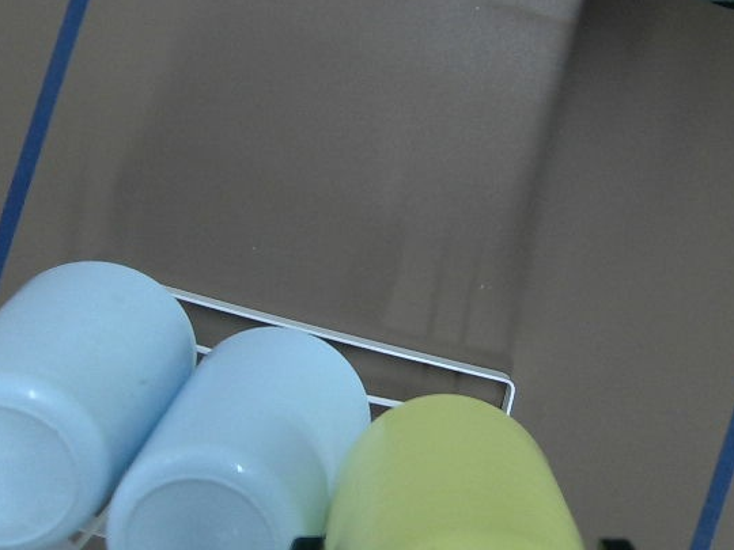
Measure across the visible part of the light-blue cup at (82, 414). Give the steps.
Physical span ≈ 8.7 cm
Opposite edges: (82, 262), (82, 523)
Apparent span = 523 - 262 = 261 px
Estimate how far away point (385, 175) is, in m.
0.330
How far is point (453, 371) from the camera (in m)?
0.330
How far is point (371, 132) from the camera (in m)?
0.330
